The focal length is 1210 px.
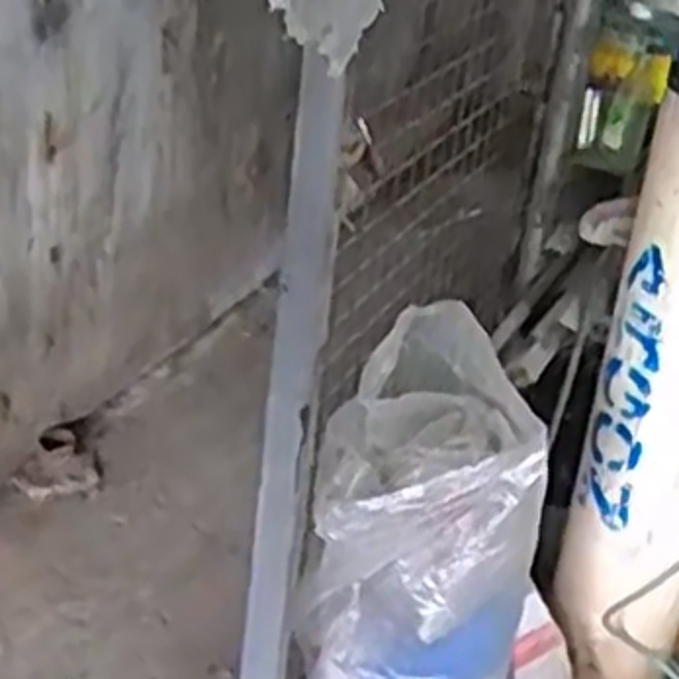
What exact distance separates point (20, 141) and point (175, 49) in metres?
0.585

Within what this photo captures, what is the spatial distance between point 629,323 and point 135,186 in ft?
4.541

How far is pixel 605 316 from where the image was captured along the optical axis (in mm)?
1816

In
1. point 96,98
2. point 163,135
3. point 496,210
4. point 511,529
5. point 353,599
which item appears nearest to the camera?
point 511,529

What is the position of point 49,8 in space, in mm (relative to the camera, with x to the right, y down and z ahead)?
(-522, -598, 2220)

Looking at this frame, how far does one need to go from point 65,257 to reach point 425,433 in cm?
126.8

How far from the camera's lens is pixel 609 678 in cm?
191.6

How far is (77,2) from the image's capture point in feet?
7.524

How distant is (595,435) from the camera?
1.787 metres

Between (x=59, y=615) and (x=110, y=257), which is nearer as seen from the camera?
(x=59, y=615)

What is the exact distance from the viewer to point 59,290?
262.3cm

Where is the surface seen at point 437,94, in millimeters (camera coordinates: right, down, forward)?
(133, -331, 1631)

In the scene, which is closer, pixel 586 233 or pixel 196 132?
pixel 586 233

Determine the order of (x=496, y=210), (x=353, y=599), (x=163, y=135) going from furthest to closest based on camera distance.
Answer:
(x=163, y=135) > (x=496, y=210) > (x=353, y=599)

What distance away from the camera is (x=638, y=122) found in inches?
76.05

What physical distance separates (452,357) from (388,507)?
0.315 meters

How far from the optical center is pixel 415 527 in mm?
1510

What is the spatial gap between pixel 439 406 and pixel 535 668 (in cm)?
47.9

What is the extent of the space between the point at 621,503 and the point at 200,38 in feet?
5.245

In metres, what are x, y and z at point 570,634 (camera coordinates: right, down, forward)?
(0.362, 0.463, 1.877)

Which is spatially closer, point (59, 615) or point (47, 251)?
point (59, 615)

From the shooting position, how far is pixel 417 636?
62.20 inches

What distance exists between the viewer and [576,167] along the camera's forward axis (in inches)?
76.86
